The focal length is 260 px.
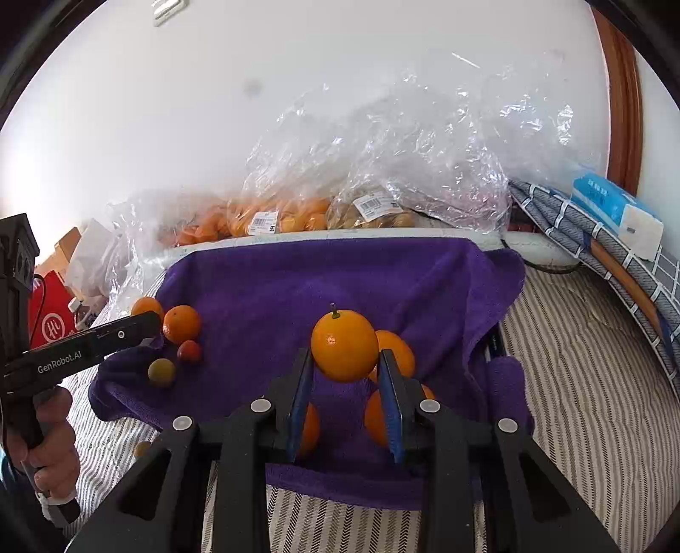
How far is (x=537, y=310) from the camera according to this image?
18.8cm

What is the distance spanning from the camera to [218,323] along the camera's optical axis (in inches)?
9.32

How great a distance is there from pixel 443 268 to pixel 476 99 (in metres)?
0.172

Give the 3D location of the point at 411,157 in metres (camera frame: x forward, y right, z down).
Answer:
(0.285, 0.081, -0.162)

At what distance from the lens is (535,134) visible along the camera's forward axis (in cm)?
14.0

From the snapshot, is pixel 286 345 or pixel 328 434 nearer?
pixel 328 434

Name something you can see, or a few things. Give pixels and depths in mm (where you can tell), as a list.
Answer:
- stem (335, 312): 116 mm
- blue tissue pack (616, 209)
- towel (341, 275): 251 mm
- red box (52, 319)

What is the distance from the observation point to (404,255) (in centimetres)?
23.6

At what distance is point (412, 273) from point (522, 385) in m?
0.140

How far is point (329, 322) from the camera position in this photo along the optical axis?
113 millimetres

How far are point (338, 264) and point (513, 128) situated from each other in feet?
0.696

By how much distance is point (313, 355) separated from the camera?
0.112 meters

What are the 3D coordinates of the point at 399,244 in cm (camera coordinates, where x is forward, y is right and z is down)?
(23.7, 5.0, -4.2)

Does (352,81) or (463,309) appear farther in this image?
(352,81)

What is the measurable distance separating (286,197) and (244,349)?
234 mm

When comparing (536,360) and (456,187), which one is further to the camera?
(456,187)

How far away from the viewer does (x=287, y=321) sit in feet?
0.732

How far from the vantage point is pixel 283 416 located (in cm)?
7.4
